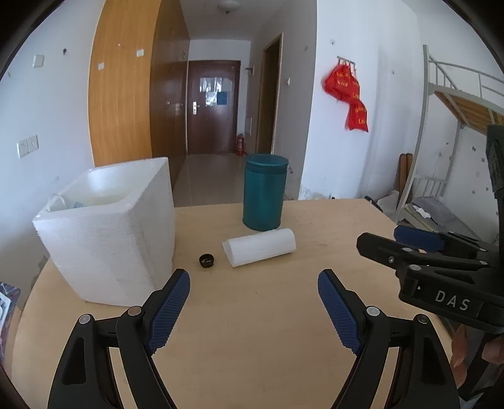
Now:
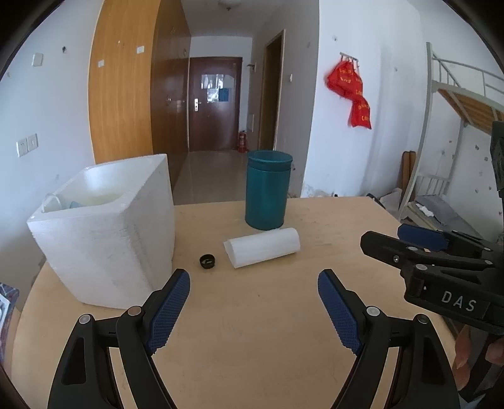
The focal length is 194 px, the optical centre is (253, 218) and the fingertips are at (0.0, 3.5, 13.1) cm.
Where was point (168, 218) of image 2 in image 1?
[168, 219]
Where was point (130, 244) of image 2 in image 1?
[135, 242]
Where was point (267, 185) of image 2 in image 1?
[264, 188]
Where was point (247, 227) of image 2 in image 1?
[245, 228]
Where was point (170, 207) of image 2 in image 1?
[170, 209]
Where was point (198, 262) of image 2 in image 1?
[197, 262]
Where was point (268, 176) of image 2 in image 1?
[265, 179]
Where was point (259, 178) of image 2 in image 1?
[256, 181]
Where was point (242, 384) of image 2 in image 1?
[241, 379]
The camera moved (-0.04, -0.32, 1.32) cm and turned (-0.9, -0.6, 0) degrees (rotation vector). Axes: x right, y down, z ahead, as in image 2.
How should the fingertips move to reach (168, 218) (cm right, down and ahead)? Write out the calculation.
In image 1: (168, 219)
Lens distortion: small
Without the rotation = (168, 219) rotated by (0.9, 0.6, 0) degrees = (170, 216)
Parallax in x = 170 - 168 = 2 px, too small to triangulate
Depth by eye ≈ 28.3 cm
Right of the camera ≈ -13.3 cm
Down from the camera ≈ -0.1 cm
From the fingertips = (right, down, depth) - fingertips = (-13.3, -0.1, 28.3) - (0.0, 3.5, 13.1) = (-13.3, -3.6, 15.2) cm
Between the fingers? no
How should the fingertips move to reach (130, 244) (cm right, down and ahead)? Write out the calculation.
In image 1: (135, 242)
Lens distortion: too large to triangulate
Depth by eye ≈ 16.1 cm
Right of the camera ≈ -11.9 cm
Down from the camera ≈ 2.5 cm
From the fingertips = (right, down, depth) - fingertips = (-11.9, 2.5, 16.1) - (0.0, 3.5, 13.1) = (-11.9, -1.0, 3.0) cm
Between the fingers? no
